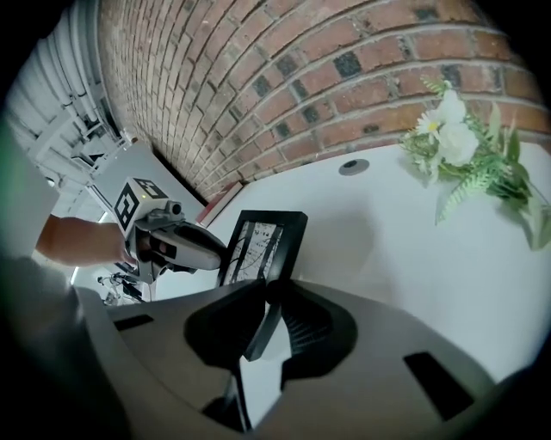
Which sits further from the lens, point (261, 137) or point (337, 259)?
Between point (337, 259) and point (261, 137), the one lying at greater depth is point (261, 137).
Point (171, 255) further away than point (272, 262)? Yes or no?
yes
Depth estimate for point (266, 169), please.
The scene depth at point (266, 169) is 0.447 m.
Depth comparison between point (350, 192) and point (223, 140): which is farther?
When point (350, 192) and point (223, 140) are compared by camera distance, the farther is point (223, 140).
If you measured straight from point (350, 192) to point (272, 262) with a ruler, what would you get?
The Euclidean distance from point (350, 192) to point (272, 262) measures 0.156 m.
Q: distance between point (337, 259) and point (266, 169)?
Point (266, 169) lies at a distance from point (337, 259) of about 0.398 m.
